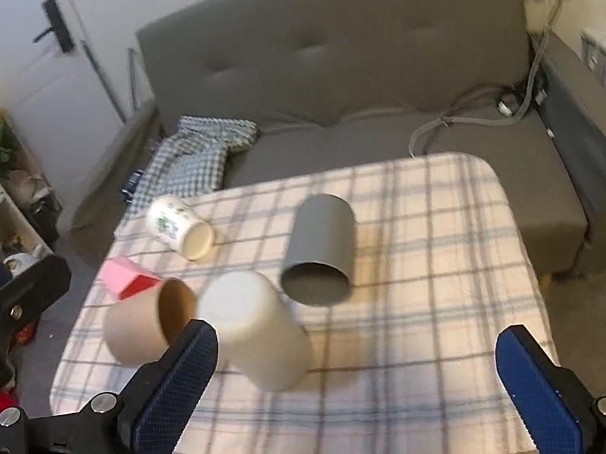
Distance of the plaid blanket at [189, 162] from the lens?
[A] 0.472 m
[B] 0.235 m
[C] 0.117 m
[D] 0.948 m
[D] 0.948 m
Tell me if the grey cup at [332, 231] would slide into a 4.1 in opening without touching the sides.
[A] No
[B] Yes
[B] Yes
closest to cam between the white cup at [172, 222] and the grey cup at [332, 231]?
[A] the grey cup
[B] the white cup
[A] the grey cup
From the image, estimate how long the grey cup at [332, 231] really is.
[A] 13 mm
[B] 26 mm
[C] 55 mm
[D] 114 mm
[D] 114 mm
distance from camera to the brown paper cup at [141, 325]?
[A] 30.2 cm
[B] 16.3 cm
[A] 30.2 cm
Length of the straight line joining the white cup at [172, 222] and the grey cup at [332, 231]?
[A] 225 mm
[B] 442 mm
[A] 225 mm
